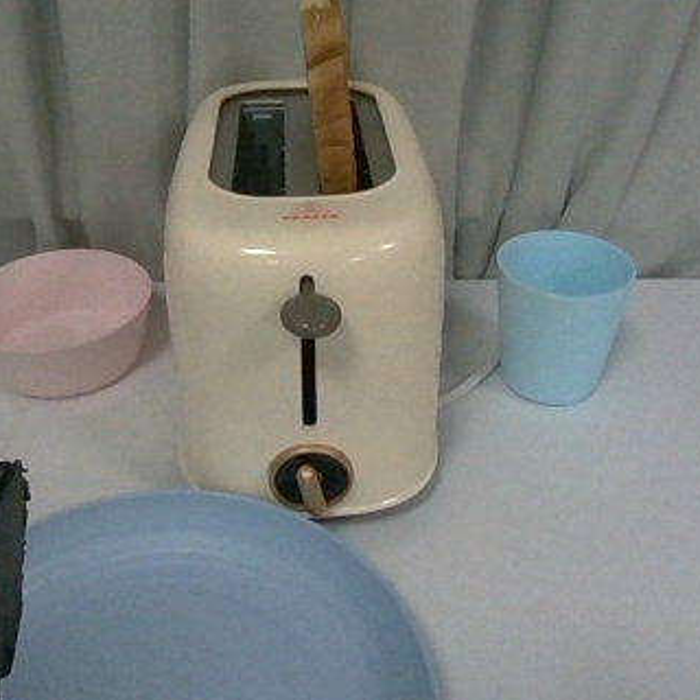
hand lateral shift for the blue plate @ (211, 642) (inches; count left as positive)	1.4
forward distance from the gripper tips along the gripper's pointing direction to the blue plate @ (211, 642) (inches)	6.5
L/R of the blue cup w.r.t. gripper	right
gap fingertips the toaster (inches)	9.8
